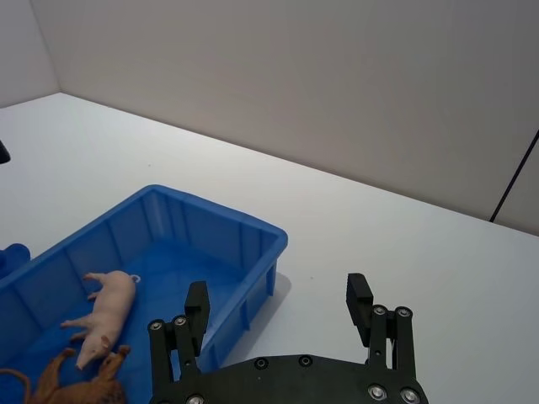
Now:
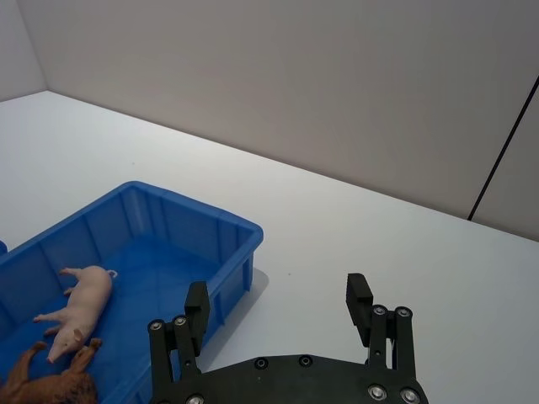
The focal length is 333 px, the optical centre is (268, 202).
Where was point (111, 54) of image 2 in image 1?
[124, 55]
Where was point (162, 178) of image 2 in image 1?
[178, 180]
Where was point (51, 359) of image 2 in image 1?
[80, 366]
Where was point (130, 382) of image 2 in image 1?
hidden
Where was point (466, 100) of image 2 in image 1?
[490, 100]
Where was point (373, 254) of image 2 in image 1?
[395, 257]
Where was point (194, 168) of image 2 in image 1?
[210, 170]
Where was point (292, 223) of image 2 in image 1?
[312, 226]
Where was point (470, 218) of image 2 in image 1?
[492, 220]
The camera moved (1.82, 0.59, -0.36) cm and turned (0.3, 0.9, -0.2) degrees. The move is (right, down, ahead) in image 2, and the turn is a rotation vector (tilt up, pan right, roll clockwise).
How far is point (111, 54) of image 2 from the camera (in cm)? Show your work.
Match in image 1: (124, 55)
Lens distortion: small
Without the rotation = (124, 55) rotated by (-0.3, -0.9, 0.2) degrees = (119, 56)
Parallax in x = 119 − 111 = 8 px, too small to triangulate
Depth ≈ 66.2 cm
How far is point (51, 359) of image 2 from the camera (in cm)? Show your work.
Match in image 1: (80, 366)
Lens distortion: small
Without the rotation = (80, 366) rotated by (-0.3, -0.9, 0.2) degrees = (72, 369)
Parallax in x = 72 − 51 = 21 px
Pixels from centre = 72 − 268 = -196 px
Depth = (focal length × move right − pixels from centre × move ahead) / parallax = (333 × 1.82 − (-196) × (-0.36)) / 21 = (606.06 − 70.56) / 21 = 535.5 / 21 = 25.5 cm
